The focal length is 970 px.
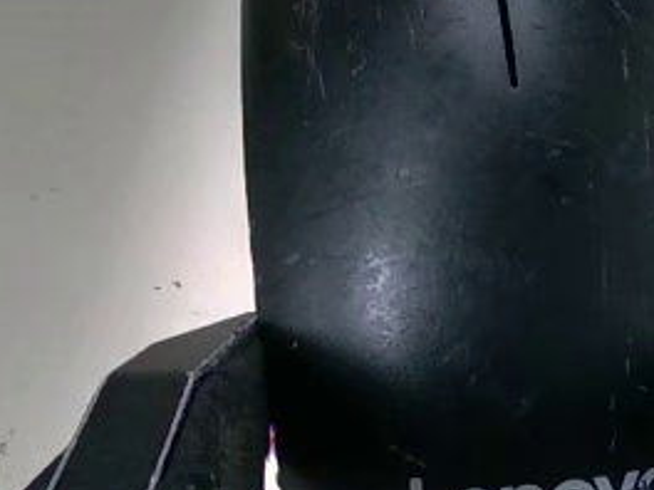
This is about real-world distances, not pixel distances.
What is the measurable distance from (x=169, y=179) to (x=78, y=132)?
0.050 ft

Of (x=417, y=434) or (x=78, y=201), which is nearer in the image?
(x=417, y=434)

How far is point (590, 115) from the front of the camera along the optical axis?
101 mm

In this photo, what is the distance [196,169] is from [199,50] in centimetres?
1.8

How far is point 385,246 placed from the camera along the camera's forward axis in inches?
3.90

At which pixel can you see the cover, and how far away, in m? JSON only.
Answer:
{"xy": [486, 191], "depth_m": 0.099}

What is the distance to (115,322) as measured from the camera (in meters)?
0.136

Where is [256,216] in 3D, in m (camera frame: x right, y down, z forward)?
(-0.008, -0.003, 0.112)

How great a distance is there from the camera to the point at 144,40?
0.476 ft

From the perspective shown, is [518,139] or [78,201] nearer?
[518,139]

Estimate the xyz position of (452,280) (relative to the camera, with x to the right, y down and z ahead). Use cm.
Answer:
(1.3, 0.4, 9.6)

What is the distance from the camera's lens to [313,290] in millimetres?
102

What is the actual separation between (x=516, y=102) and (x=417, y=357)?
29mm

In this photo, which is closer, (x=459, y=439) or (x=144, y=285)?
(x=459, y=439)

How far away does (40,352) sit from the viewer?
13.6 centimetres

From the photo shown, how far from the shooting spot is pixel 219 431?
0.281ft

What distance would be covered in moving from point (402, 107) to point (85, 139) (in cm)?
5.7

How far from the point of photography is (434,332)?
0.311 ft
